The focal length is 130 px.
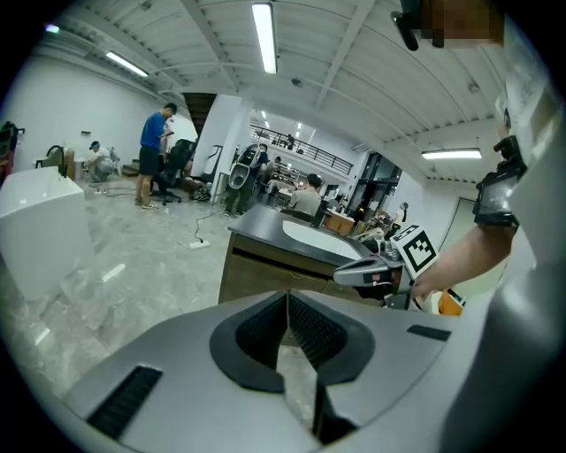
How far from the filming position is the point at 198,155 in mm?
3013

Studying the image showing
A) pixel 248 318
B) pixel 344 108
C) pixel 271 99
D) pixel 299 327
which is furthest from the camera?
pixel 271 99

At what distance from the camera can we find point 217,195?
113.32 inches

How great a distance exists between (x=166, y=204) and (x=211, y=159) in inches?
75.19

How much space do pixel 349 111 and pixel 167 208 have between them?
3984mm

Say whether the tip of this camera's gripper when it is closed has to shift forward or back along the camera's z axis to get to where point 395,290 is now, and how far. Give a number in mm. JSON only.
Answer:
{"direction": "forward", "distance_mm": 65}

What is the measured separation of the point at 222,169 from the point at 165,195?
4.409ft

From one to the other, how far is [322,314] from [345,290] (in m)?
0.563

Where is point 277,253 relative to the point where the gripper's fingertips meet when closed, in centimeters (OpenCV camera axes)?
(-3.3, 5.4, 34.0)

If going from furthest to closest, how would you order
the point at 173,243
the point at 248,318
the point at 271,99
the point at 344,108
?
the point at 271,99 → the point at 344,108 → the point at 173,243 → the point at 248,318

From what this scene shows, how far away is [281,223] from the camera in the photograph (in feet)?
2.150

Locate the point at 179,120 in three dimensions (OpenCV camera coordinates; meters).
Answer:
(-3.607, -3.476, 3.159)

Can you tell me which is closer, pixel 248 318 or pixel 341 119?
pixel 248 318

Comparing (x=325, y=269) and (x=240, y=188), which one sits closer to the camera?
(x=325, y=269)

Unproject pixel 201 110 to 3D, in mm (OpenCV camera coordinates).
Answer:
(-2675, -3602, 3090)

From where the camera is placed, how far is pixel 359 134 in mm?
2662

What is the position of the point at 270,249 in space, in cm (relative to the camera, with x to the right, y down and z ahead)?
(-4.9, 9.1, 44.4)

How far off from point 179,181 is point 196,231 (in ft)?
4.020

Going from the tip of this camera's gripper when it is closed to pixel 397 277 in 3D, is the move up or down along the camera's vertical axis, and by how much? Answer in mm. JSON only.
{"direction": "down", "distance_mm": 40}

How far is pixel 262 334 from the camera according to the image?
0.073 meters

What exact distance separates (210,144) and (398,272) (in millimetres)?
4237

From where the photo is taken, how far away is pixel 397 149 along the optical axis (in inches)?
98.41

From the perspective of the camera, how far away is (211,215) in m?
2.256

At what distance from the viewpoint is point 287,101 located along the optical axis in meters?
2.452

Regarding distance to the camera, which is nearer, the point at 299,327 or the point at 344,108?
the point at 299,327

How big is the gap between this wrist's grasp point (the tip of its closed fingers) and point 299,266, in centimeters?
37.6

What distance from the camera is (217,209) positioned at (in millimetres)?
2654
